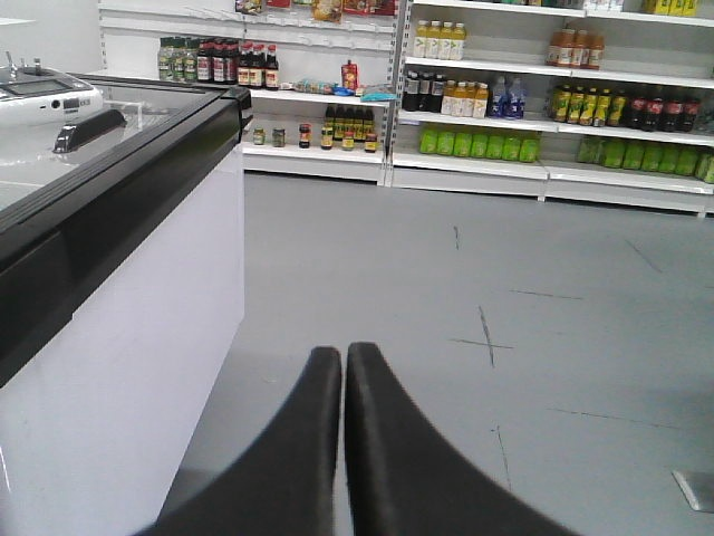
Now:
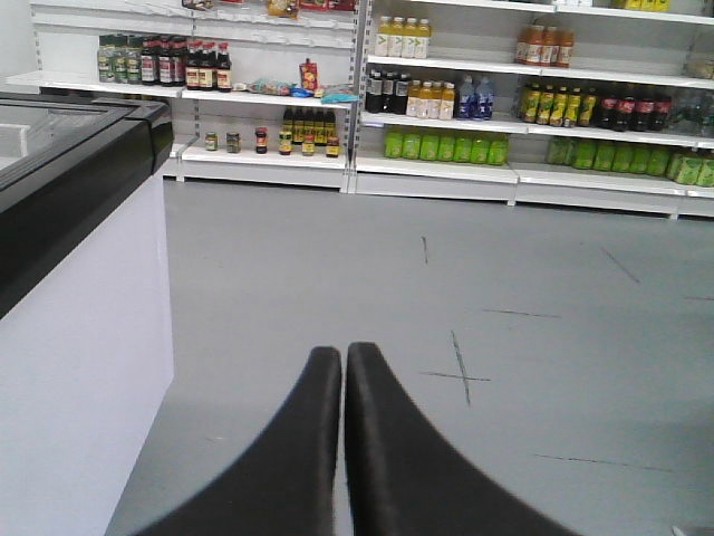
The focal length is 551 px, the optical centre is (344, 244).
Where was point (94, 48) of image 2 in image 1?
[155, 49]
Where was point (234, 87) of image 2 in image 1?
[281, 86]
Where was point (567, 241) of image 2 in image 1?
[593, 234]
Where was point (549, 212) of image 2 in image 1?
[577, 207]
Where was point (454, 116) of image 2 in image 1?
[487, 115]
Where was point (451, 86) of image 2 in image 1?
[484, 86]
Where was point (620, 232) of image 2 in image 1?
[646, 227]
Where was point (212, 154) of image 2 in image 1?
[260, 148]
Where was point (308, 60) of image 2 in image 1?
[349, 62]
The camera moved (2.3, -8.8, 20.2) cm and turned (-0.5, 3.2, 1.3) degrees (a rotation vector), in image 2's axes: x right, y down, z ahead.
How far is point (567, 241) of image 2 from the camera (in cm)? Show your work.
Same point in image 1: (593, 234)
Lens distortion: small
Corrected for the turn = (593, 234) rotated by (0.5, -3.2, -1.3) degrees = (557, 224)
Parallax in y = 224 - 241 = -17 px
Pixels from centre = 224 - 244 = -20 px
Depth = (focal length × move down - pixels from centre × move ahead) / parallax = (551 × (-8.8) - (-20) × 20.2) / (-17) = (-4848.8 - (-404)) / (-17) = -4444.8 / (-17) = 261.5 cm
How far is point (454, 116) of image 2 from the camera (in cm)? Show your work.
Same point in image 1: (487, 115)
Lens distortion: small
Corrected for the turn = (487, 115) rotated by (0.5, -3.2, -1.3) degrees = (452, 109)
Parallax in y = 109 - 116 = -7 px, too small to triangulate
Depth by eye ≈ 304.3 cm
